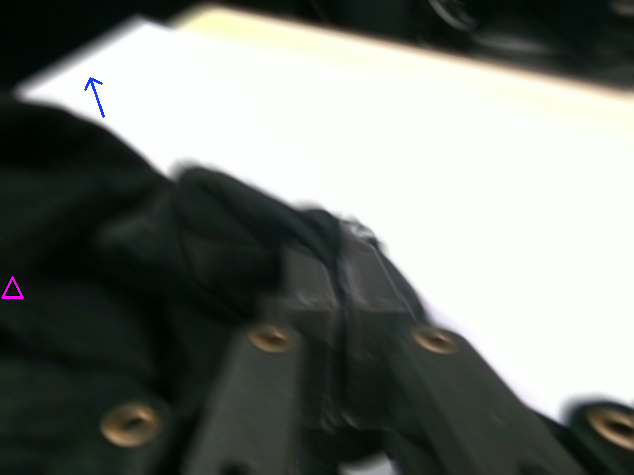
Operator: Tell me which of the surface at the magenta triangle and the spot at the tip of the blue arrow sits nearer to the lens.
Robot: the surface at the magenta triangle
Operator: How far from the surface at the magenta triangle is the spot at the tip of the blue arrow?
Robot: 34.8 cm
